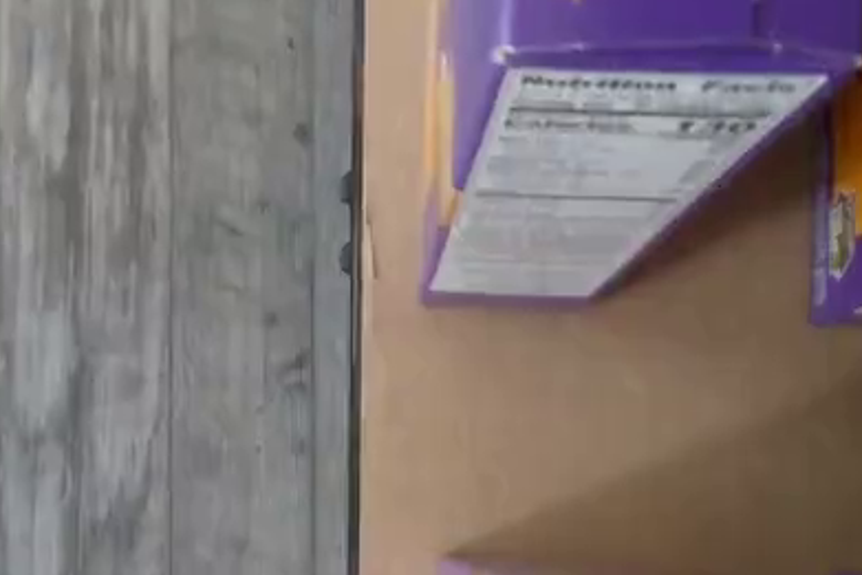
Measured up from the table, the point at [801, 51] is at 197 mm.
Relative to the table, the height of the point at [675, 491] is 0 mm.
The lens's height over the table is 364 mm.
